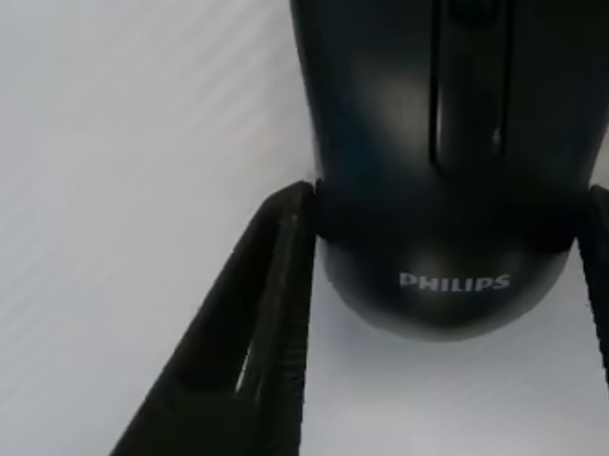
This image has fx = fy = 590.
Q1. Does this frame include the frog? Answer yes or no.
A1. no

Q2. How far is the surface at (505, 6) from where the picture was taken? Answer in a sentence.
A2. The range from the camera to the surface at (505, 6) is 9.0 cm.

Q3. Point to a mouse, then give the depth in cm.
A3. (455, 86), 9.5 cm

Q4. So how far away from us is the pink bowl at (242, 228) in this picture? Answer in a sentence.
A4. I don't see any pink bowl in this image.

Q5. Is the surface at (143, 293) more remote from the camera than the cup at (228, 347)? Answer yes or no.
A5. I can't tell, because I don't see any cup.

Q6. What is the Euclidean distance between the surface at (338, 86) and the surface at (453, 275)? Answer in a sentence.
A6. The direct distance between the surface at (338, 86) and the surface at (453, 275) works out to 4.0 cm.

